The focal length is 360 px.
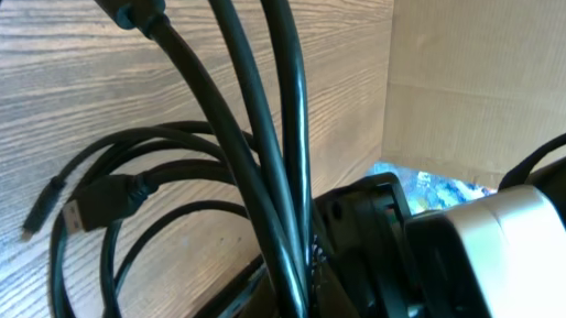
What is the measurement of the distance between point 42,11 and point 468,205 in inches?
10.82

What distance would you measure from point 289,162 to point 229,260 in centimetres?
43.2

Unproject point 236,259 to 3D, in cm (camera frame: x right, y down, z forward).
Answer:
(-6.1, 13.3, 48.6)

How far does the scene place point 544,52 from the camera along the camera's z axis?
0.654 meters

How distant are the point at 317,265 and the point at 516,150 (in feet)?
2.739

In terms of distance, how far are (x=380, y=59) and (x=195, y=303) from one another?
61.0 centimetres

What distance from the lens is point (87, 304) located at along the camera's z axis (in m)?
0.317

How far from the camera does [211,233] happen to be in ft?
1.419

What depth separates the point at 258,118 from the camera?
0.219ft

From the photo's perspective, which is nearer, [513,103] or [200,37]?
[200,37]

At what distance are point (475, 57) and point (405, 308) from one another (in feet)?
2.472

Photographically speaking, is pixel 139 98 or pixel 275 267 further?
pixel 139 98

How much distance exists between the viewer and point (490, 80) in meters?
0.726

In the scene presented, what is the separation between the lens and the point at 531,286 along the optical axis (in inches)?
2.85

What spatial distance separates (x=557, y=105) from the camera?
26.56 inches

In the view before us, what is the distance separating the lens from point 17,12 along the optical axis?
0.226 meters

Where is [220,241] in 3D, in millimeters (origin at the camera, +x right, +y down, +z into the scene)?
(-76, 101, 450)

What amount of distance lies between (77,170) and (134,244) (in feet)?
0.288

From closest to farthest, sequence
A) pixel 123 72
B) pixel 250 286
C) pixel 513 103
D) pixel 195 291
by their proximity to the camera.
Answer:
pixel 123 72 < pixel 195 291 < pixel 250 286 < pixel 513 103

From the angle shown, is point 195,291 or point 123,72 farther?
point 195,291

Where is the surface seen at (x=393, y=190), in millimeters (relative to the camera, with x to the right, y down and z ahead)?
(45, 13, 142)

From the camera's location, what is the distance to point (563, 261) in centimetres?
7.3

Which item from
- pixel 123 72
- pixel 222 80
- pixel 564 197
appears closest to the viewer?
pixel 564 197
